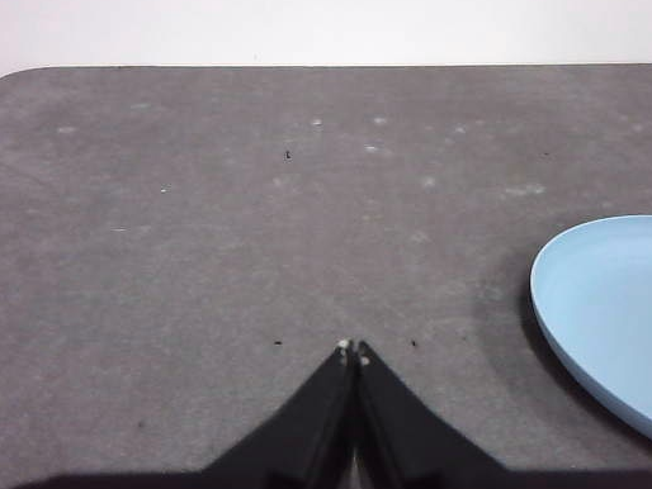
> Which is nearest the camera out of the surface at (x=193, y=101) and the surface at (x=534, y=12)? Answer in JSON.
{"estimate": "surface at (x=193, y=101)"}
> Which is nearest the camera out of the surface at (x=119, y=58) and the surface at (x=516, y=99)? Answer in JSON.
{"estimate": "surface at (x=516, y=99)"}
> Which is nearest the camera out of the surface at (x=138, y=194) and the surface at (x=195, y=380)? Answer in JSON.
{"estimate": "surface at (x=195, y=380)"}
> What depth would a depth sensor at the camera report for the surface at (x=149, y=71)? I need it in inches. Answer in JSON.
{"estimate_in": 28.2}
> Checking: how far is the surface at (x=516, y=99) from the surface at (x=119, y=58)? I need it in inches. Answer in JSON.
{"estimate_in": 19.1}
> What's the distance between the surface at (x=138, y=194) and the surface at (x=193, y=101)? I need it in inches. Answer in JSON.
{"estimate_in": 8.4}
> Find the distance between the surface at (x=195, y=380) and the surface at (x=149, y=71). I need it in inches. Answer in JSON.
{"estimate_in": 21.1}
